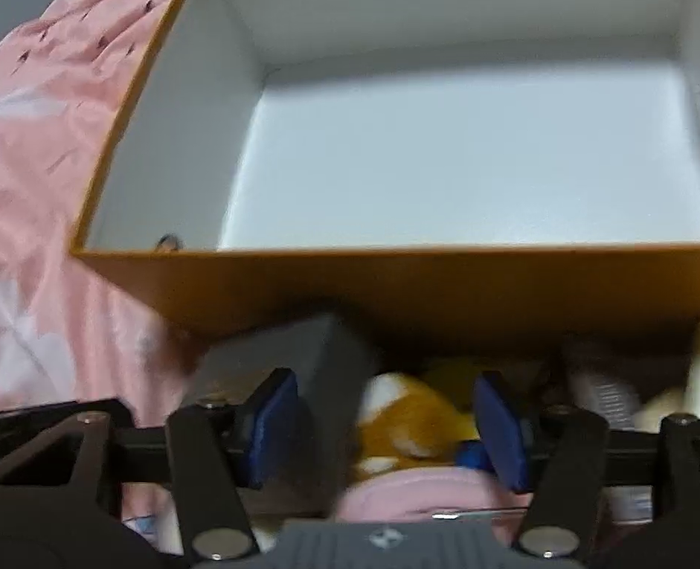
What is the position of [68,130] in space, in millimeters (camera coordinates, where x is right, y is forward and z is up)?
(-225, 388, 118)

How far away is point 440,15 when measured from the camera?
325 mm

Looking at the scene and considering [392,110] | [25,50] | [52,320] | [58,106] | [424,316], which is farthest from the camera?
[25,50]

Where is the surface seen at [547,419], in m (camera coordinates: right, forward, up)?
(0.035, 0.092, -0.024)

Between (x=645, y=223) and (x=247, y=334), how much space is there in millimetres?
206

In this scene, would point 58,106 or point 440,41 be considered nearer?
point 440,41

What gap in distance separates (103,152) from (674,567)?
0.255m

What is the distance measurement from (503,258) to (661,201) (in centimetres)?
15.6

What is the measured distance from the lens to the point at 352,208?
318mm

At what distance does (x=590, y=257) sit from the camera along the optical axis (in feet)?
0.524

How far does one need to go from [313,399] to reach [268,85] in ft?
0.900

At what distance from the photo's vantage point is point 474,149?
12.26 inches

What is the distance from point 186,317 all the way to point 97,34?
1.333 ft

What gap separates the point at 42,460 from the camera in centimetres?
7.5

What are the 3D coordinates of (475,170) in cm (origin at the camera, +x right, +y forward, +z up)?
(7.1, 30.6, 6.4)

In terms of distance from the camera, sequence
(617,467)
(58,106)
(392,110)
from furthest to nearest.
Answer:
(58,106) → (392,110) → (617,467)

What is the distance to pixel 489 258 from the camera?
0.170 metres

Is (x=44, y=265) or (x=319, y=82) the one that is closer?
(x=44, y=265)

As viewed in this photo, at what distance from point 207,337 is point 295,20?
214 millimetres

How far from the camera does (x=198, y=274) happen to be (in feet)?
0.693

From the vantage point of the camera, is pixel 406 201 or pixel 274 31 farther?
pixel 274 31

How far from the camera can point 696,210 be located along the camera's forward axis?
9.96 inches

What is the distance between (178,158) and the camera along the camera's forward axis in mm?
291
